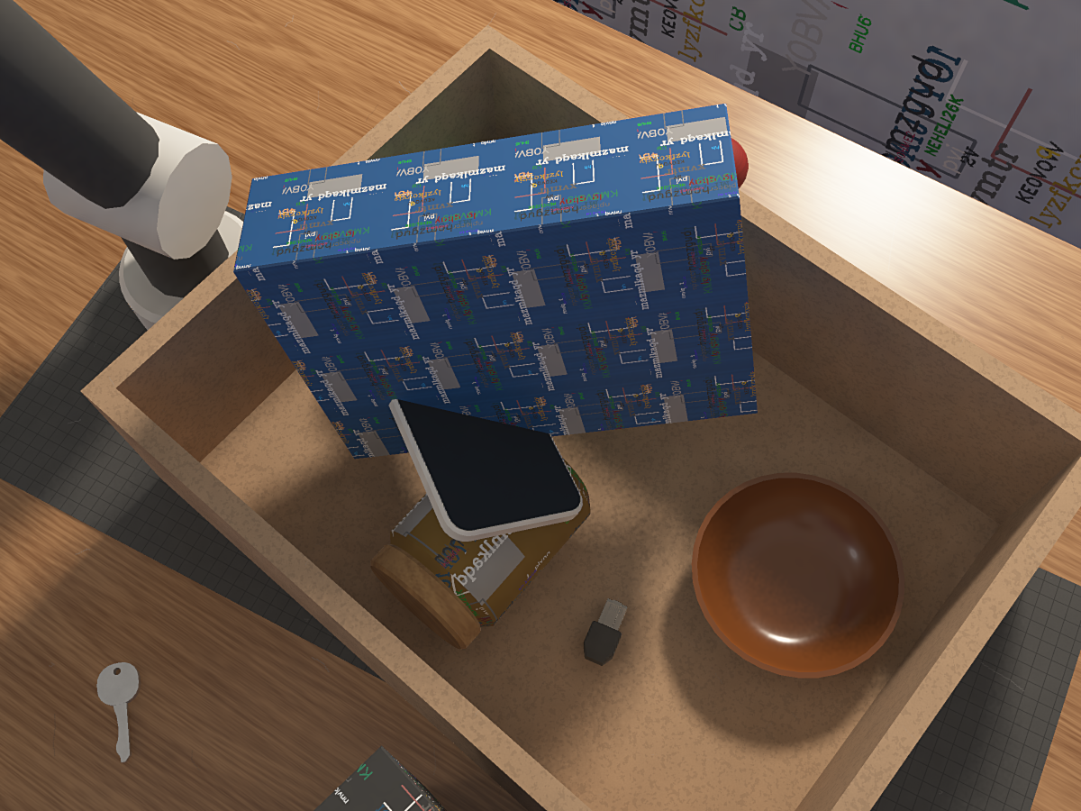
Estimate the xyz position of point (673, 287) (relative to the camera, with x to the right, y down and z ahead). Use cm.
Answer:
(5.7, -5.1, 48.3)

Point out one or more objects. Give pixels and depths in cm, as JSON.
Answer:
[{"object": "plug", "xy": [604, 633], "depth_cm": 60.0}, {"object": "bowl", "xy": [798, 575], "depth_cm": 62.1}]

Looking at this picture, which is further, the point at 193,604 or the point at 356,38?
the point at 356,38

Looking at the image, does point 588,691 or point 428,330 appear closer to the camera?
point 428,330

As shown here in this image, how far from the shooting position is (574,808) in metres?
0.47

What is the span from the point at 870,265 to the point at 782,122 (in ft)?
0.40

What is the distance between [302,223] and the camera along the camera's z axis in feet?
1.58

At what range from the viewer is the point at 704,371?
533 mm

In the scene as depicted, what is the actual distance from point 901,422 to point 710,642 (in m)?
0.16

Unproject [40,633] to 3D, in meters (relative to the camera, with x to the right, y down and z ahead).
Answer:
(-0.276, 0.126, 0.623)

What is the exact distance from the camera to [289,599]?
627 mm

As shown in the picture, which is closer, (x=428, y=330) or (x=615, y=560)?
(x=428, y=330)

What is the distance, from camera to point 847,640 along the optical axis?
23.55 inches

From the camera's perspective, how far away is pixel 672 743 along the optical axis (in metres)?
0.59

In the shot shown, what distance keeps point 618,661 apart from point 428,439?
0.550 feet

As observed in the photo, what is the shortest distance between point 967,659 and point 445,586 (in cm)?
24.3

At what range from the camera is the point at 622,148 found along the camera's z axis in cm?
46.7

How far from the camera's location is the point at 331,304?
0.49 meters
